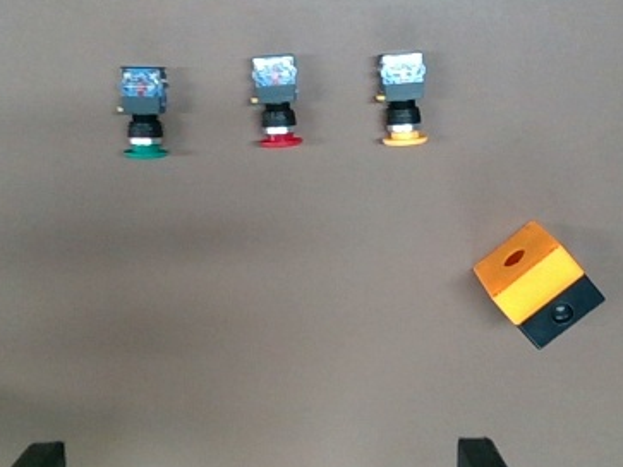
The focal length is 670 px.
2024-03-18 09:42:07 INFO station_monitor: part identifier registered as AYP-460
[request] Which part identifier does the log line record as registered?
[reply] AYP-460
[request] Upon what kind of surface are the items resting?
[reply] The items are resting on a plain, greyish-brown flat surface.
[request] The green-capped button at column 145, row 112 — depth?
[reply] 55.4 centimeters.
[request] Calculate the tool-frame translation, excluding approach, that aligns the gripper with the green-capped button at column 145, row 112.
[reply] Left: 12.0 centimeters / up: 9.5 centimeters.
[request] Robot, how far forward along the gripper's pointing direction is the orange box at column 536, row 282 from your fingertips?
[reply] 37.9 centimeters.
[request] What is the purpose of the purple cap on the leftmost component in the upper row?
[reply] The cap on the leftmost component is green rather than purple.
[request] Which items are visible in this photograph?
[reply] Three push-button components with green, red and yellow caps are visible, along with a yellow-orange and black box and two dark gripper tips at the lower edge.
[request] Need the left-right offset of the orange box at column 536, row 282 wrt the fingertips.
[reply] Right: 20.4 centimeters.
